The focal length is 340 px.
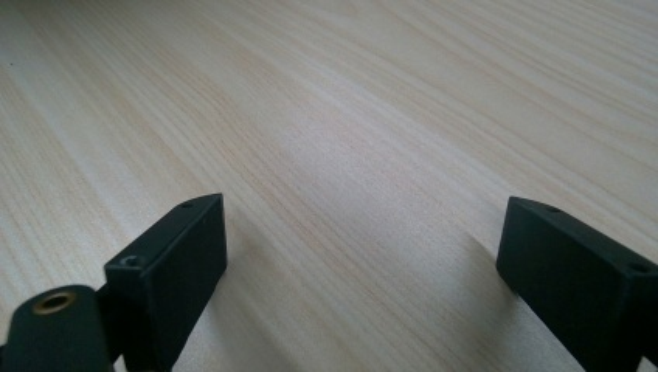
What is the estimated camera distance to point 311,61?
0.145 m

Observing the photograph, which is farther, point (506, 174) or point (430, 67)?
point (430, 67)

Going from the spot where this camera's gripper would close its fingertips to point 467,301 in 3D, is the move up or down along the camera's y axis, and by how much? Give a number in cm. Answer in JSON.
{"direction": "down", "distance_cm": 2.7}

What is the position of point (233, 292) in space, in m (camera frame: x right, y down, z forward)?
(-0.028, 0.031, 0.098)

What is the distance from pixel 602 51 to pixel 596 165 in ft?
0.206

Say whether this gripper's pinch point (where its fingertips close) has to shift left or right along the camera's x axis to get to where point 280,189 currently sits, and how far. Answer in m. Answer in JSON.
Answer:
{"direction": "left", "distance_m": 0.025}

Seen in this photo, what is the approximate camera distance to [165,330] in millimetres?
62

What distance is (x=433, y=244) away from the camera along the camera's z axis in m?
0.106

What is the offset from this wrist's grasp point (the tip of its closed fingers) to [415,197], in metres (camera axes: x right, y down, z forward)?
(0.020, -0.003, 0.001)

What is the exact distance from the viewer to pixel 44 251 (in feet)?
0.340

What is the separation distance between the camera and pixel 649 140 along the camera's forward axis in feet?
0.401

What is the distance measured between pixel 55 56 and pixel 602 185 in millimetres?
222

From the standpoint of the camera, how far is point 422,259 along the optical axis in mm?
103

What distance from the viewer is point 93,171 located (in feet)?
0.386

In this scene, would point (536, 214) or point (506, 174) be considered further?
point (506, 174)

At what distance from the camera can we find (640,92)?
135mm

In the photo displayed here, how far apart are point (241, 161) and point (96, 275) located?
0.056 metres

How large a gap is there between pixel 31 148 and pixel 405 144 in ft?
0.449

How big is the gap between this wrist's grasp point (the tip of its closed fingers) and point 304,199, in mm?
17

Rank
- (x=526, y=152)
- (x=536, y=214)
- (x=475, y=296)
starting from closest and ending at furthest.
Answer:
(x=536, y=214) → (x=475, y=296) → (x=526, y=152)

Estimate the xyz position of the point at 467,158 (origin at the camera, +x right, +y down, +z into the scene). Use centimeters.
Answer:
(5.0, -1.0, 12.1)

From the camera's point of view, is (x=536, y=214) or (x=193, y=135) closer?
(x=536, y=214)

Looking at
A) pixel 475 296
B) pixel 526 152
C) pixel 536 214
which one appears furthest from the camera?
pixel 526 152

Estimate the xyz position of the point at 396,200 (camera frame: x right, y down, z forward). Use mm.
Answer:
(23, 5, 113)

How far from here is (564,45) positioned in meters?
0.150

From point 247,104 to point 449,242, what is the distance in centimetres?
9.0

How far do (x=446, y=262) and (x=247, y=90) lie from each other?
98mm
